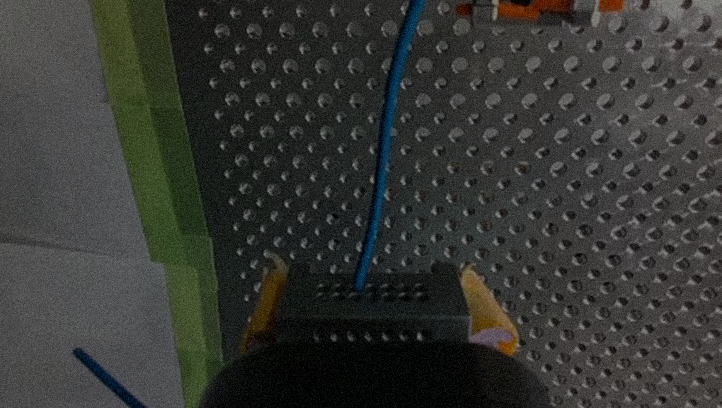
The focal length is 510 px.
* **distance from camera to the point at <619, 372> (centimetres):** 36
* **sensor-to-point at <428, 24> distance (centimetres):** 28
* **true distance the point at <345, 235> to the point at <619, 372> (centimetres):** 22
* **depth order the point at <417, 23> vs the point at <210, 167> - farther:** point at <210, 167>
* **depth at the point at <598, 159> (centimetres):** 30
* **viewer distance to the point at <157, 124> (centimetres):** 34
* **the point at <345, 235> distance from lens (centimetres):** 35
